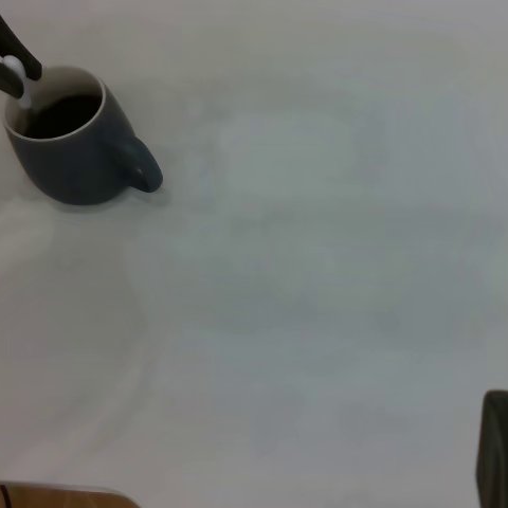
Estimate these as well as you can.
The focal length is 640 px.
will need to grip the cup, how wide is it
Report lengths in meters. 0.105 m
